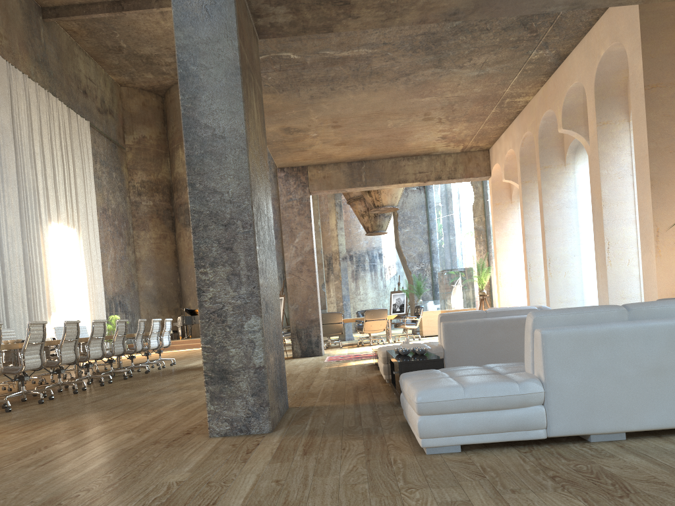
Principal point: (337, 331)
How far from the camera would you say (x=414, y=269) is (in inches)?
712

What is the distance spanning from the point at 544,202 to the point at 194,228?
640 cm

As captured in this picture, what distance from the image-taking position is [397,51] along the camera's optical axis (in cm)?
685

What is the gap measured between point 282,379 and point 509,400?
7.52ft

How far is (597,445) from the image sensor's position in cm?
302

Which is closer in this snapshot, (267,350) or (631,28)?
(267,350)

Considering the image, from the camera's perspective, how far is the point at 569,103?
7675 mm

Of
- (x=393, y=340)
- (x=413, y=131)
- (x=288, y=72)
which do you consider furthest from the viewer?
(x=393, y=340)

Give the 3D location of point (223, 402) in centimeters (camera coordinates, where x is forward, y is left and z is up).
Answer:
(406, 80, -50)

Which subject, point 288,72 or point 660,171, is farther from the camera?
point 288,72

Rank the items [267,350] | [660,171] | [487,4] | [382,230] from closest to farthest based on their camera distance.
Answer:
[267,350] < [487,4] < [660,171] < [382,230]

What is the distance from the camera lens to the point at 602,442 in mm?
3064

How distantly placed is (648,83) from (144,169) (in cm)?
2373

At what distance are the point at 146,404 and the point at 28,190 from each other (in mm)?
13645

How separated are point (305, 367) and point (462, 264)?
68.1 feet

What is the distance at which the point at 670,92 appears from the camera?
18.5 feet

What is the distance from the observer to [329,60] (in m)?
6.97

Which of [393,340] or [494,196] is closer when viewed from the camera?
[494,196]

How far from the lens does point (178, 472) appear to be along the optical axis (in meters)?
3.15

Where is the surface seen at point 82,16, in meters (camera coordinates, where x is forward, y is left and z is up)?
(18.86, 8.29, 10.26)

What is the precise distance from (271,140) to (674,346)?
8.12 m

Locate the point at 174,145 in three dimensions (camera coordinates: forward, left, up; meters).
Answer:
(25.96, 7.31, 8.34)

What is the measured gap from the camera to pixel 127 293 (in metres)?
24.3
